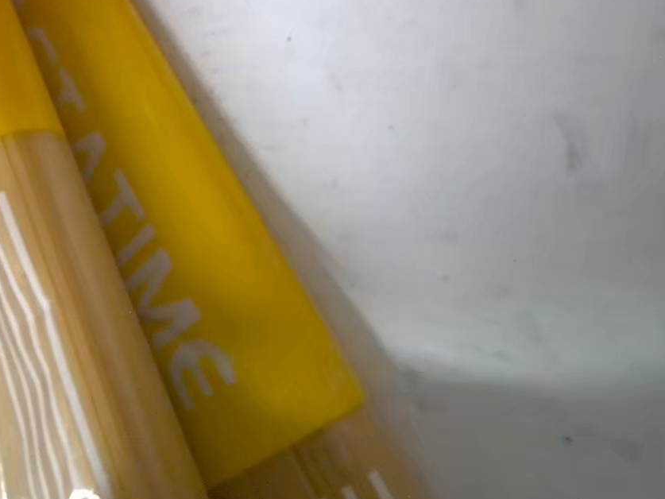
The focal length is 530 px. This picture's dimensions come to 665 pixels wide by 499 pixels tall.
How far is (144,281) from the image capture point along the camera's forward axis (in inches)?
4.39

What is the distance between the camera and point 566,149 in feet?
0.318

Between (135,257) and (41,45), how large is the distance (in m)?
0.057

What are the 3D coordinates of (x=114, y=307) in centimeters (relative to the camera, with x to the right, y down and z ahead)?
(-4.1, 1.0, 9.5)

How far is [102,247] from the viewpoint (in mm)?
99

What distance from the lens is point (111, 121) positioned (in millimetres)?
116

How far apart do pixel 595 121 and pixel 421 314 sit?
0.041m

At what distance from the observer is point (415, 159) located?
106mm

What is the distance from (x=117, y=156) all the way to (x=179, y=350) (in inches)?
1.71

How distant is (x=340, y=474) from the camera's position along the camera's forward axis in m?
0.105

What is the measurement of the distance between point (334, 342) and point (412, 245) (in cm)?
2.6

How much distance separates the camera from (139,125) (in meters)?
0.116

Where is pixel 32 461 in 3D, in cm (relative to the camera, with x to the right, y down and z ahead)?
(-5.6, 3.8, 9.0)

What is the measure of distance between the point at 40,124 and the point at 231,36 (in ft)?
0.151

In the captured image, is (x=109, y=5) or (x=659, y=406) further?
(x=109, y=5)

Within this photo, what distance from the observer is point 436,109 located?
103mm

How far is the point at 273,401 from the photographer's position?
10.7cm

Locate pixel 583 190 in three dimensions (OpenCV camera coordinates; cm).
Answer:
(3.7, -0.9, 9.7)
